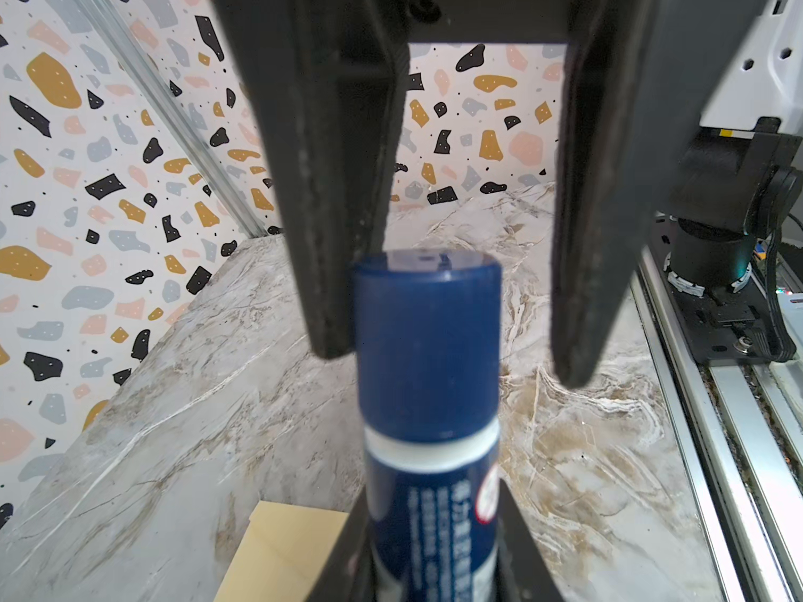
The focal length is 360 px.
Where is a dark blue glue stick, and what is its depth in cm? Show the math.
Location: (424, 520)
Endpoints: (365, 425), (499, 425)
Apparent size = 499 − 365 = 134 px
Real size ≈ 2.1 cm
Distance = focal length × real size ÷ apparent size = 360 × 2.1 ÷ 134 = 5.6 cm
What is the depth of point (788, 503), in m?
0.233
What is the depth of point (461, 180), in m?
0.673
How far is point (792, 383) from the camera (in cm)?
27.9
